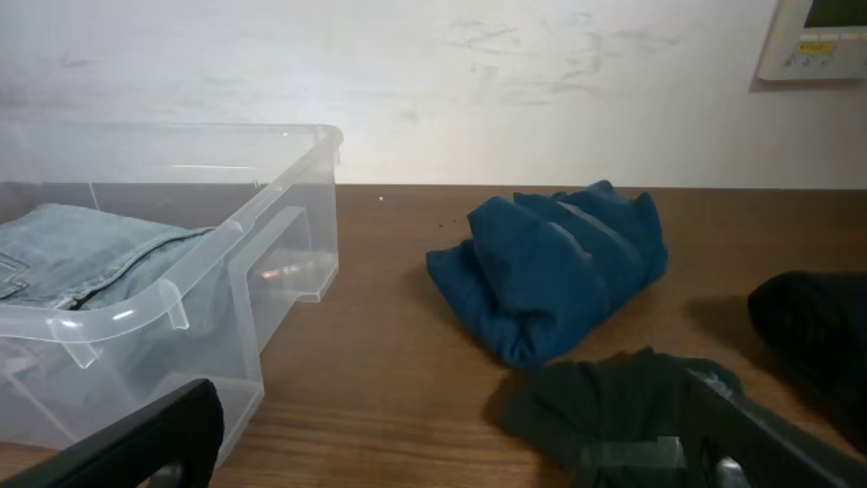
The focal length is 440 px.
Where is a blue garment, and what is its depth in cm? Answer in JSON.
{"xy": [564, 251], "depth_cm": 30.5}
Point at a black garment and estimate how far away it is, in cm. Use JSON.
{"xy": [585, 404], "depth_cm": 25.6}
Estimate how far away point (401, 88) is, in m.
0.563
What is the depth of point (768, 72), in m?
0.505
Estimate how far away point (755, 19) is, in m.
0.485
